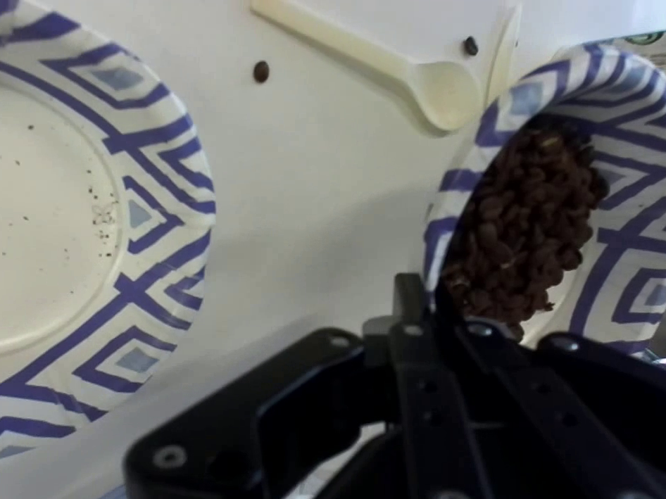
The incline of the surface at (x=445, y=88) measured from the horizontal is 4°.
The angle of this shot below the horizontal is 50°.
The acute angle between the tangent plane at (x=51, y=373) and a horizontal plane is 66°.
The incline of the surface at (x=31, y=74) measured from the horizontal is 63°.
